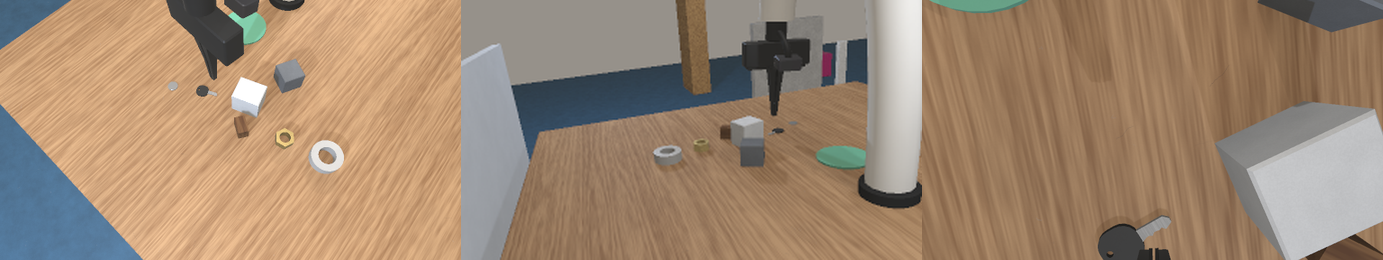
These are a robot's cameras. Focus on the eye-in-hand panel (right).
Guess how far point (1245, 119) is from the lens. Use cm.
Approx. 16.6 cm
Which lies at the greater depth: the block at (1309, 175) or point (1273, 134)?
Point (1273, 134)
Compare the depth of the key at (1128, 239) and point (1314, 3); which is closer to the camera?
Point (1314, 3)
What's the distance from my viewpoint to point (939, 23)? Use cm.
Approx. 15.3 cm
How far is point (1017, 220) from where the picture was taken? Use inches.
Approx. 6.7 in
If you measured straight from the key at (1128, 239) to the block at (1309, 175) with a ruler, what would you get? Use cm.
Approx. 10.3 cm
